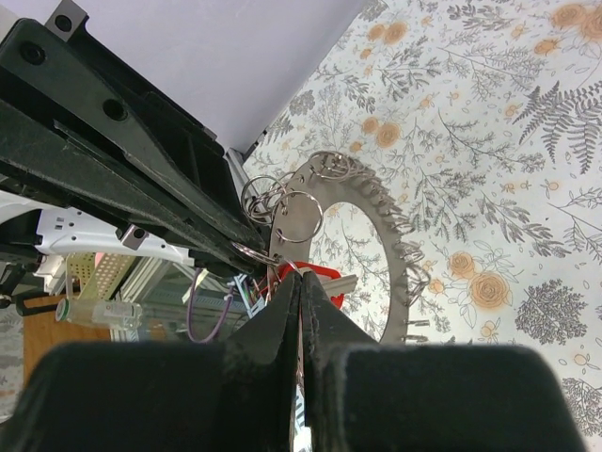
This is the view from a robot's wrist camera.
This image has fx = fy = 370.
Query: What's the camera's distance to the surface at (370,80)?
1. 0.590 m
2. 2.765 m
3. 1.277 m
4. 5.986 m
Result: 1
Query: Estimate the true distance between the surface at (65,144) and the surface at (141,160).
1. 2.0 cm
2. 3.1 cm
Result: 2
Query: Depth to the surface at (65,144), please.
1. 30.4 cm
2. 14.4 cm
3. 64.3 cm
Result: 2
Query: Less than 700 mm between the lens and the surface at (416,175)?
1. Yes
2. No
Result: 1
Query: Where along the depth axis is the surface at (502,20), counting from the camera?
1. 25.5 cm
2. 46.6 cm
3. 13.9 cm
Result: 2
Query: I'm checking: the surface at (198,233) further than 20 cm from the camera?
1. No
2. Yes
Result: 1
